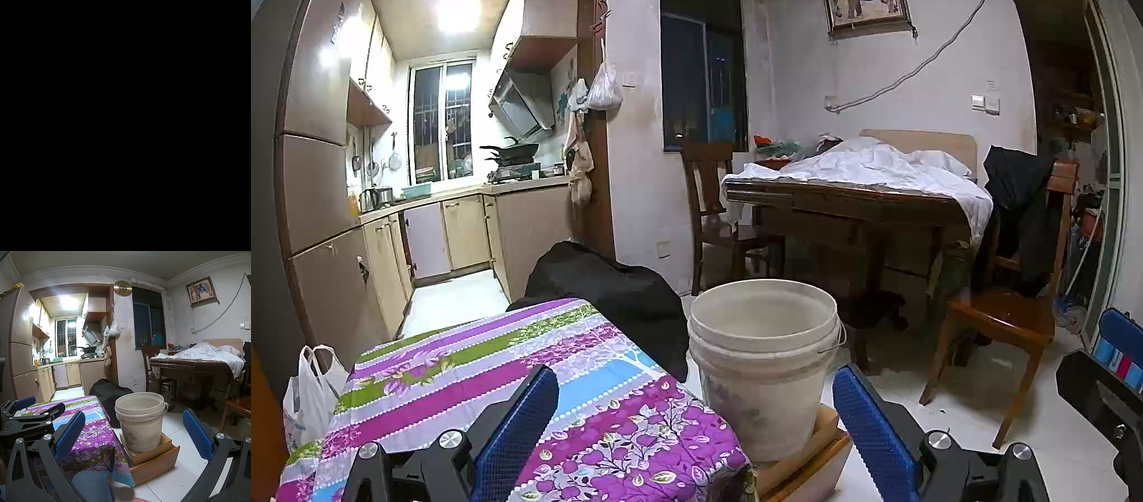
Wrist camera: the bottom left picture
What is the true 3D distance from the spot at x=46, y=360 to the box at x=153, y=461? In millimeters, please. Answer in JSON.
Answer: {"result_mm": 3456}
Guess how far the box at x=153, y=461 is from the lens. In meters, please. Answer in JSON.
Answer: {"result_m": 0.489}
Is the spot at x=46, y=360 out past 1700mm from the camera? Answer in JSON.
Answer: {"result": true}
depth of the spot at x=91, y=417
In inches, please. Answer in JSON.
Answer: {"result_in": 21.2}
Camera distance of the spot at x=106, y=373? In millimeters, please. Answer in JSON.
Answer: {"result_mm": 2098}
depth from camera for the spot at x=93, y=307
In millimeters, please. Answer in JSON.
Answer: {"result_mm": 1818}
